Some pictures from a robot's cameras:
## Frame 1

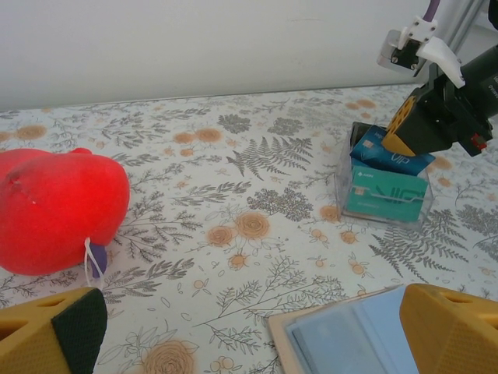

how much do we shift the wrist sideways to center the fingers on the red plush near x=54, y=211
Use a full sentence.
The left-right offset of the red plush near x=54, y=211 with respect to the end effector is 15.6 centimeters left.

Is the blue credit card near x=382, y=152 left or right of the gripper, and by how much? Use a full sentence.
I need to move sideways to line up with the blue credit card near x=382, y=152, and the move is 16.4 centimeters right.

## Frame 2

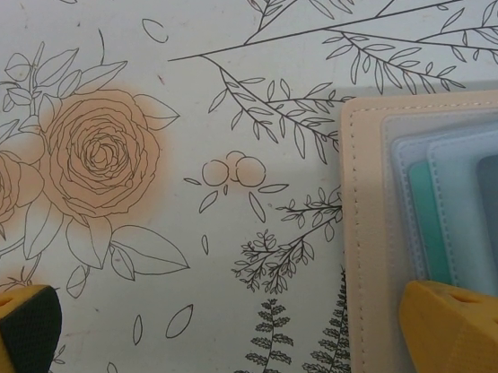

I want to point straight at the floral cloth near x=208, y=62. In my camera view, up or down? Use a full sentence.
Going by the hand-eye camera, the hand must shift toward the floral cloth near x=208, y=62 up.

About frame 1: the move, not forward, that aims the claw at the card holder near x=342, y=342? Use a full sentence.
The sideways and vertical offset from the gripper's axis to the card holder near x=342, y=342 is 8.4 centimeters right and 17.1 centimeters down.

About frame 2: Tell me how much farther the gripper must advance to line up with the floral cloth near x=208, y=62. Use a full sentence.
Along the tool axis, the floral cloth near x=208, y=62 sits beyond the tool tip by 4.5 centimeters.

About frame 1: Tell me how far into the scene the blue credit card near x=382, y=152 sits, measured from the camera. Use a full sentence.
The blue credit card near x=382, y=152 appears at a camera distance of 37.9 centimeters.

